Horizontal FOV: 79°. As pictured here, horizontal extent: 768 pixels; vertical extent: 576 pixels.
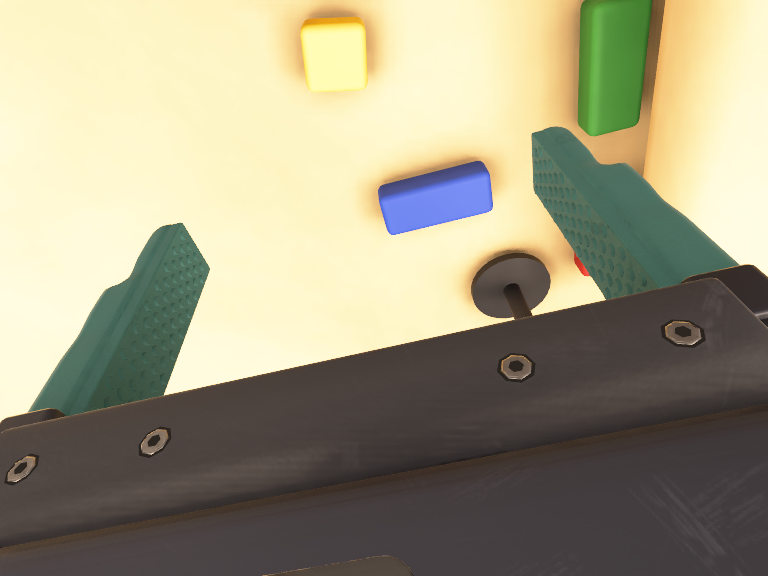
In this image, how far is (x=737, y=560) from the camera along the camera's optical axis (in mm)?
39

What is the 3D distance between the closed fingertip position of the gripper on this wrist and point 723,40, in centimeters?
33.5

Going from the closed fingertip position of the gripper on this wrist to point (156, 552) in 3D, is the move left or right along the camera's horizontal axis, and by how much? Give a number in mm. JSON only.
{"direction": "left", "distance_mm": 17}

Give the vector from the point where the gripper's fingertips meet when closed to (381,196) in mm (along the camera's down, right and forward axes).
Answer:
(-79, 5, 388)

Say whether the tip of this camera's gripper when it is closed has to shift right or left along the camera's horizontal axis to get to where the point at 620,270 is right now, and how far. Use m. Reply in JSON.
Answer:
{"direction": "right", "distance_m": 0.057}

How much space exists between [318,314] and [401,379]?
2.084 feet

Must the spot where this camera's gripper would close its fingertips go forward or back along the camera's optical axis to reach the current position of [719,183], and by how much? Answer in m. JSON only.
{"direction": "forward", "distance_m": 0.240}

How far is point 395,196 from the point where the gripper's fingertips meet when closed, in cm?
39.2

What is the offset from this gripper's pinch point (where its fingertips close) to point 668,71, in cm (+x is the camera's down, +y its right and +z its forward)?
(-14.4, 23.2, 21.7)

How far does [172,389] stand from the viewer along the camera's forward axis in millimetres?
773

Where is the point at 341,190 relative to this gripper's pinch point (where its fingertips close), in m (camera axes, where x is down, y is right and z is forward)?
(-0.092, -0.043, 0.415)

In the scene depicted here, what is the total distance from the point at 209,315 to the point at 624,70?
23.34 inches

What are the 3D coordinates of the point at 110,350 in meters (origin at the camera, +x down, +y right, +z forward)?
(0.014, -0.062, 0.106)

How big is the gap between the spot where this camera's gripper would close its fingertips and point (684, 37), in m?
0.338

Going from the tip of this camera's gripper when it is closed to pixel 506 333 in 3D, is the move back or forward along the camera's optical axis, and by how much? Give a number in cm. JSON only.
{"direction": "back", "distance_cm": 8.5}

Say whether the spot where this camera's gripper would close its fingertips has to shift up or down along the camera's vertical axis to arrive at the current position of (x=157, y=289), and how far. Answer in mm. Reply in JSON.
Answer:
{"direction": "down", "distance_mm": 27}

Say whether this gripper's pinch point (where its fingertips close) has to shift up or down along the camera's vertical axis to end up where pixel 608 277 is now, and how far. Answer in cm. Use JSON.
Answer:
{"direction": "down", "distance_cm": 2.4}

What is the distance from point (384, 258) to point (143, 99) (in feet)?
1.083

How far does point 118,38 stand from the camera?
448 mm

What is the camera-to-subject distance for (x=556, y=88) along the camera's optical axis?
506mm
